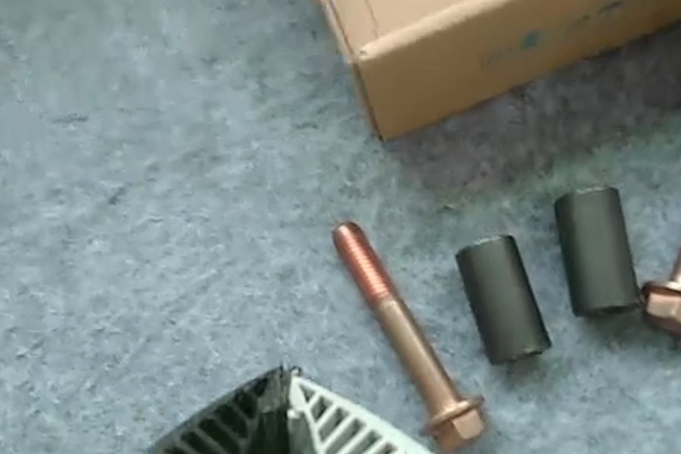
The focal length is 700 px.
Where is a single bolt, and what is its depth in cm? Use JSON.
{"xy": [400, 336], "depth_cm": 20.3}
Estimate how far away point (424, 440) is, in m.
0.206
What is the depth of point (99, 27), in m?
0.259
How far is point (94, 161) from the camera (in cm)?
24.7
